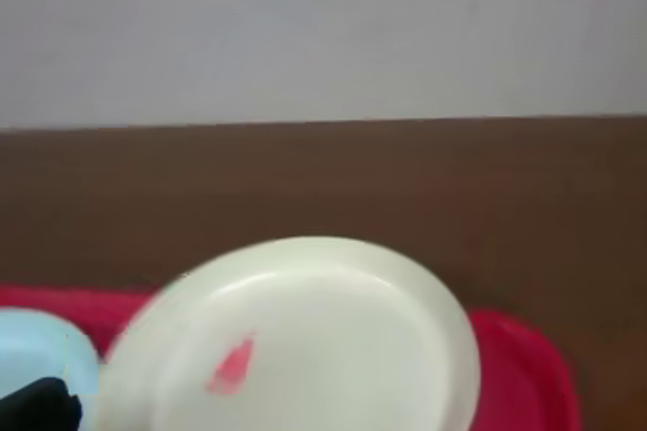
**Question:** Which way should the end effector shift to line up with the white plate seen at <291, 380>, left or right?
**Answer:** I'd say left.

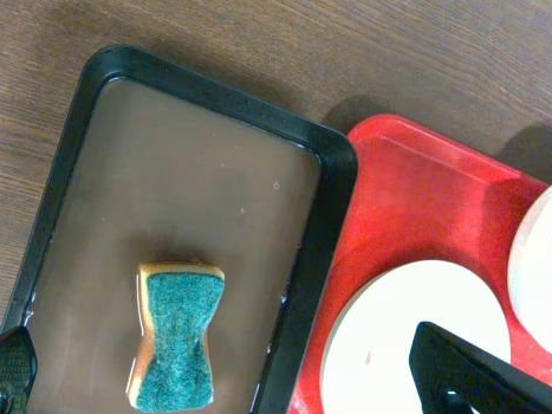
**Question:** Which way should the end effector shift to line up with the sponge seen at <175, 340>, left or right?
**Answer:** I'd say left.

